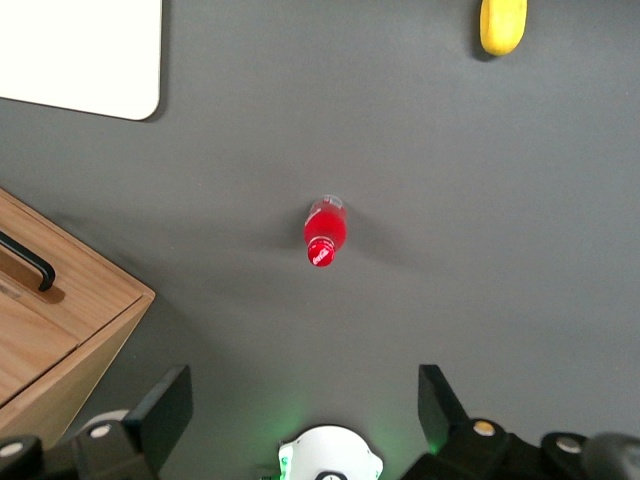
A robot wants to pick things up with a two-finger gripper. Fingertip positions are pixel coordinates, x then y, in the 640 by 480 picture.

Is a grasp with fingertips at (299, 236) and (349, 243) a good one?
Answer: Yes

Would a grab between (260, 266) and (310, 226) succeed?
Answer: No

